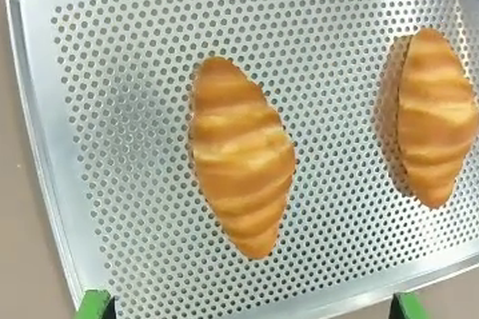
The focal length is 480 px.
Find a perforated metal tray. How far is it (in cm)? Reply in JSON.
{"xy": [114, 35], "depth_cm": 31.6}
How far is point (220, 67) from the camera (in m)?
0.318
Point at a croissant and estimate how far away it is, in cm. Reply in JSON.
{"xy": [244, 159], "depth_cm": 31.2}
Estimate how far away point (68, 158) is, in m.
0.326
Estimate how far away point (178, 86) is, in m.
0.336
